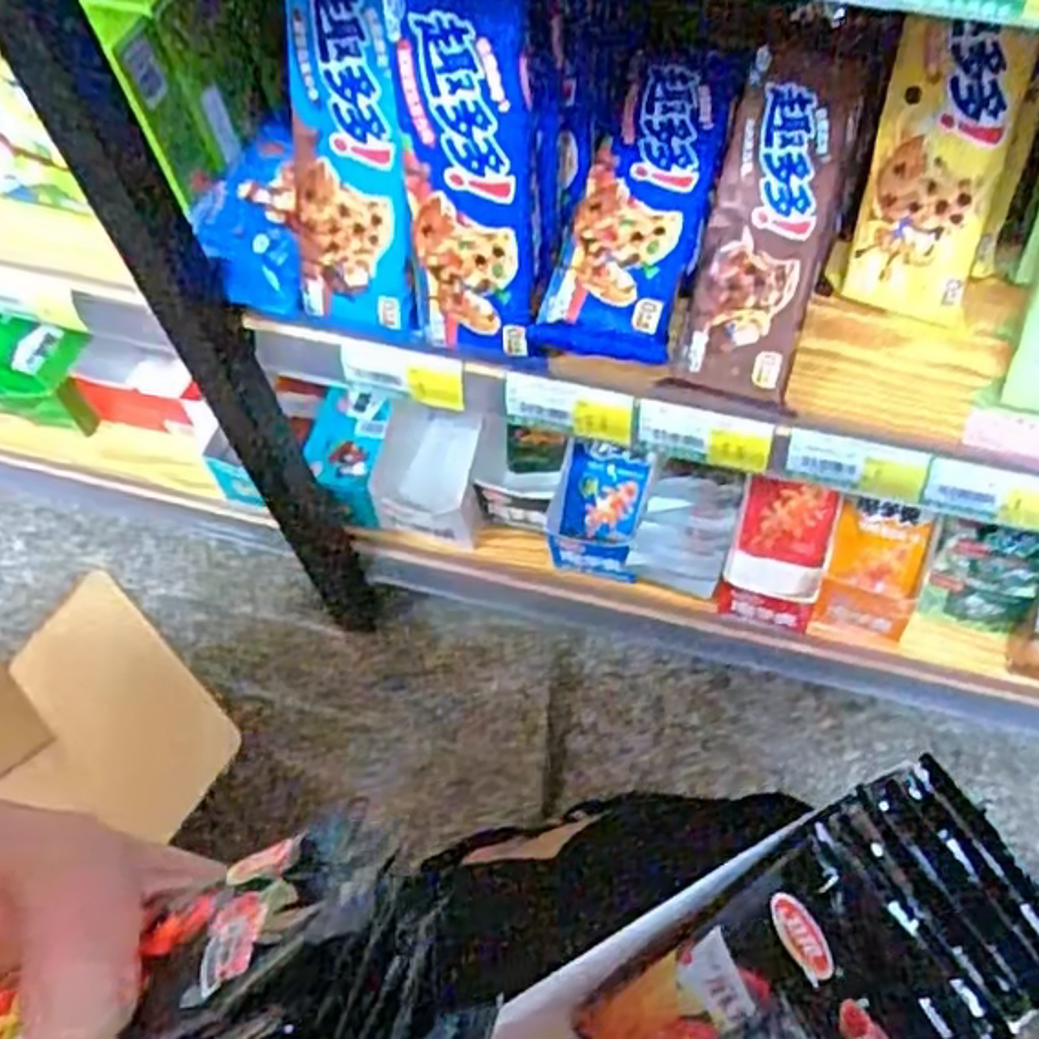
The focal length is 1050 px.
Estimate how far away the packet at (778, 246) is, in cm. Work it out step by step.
Edge pixels: (815, 51), (728, 396)
Actual size ≈ 20.1 cm
Size in the image = √((815 − 728)² + (396 − 51)²) = 356 px
Distance from the camera = focal length × actual size ÷ size in the image = 1050 × 20.1 ÷ 356 = 59.3 cm
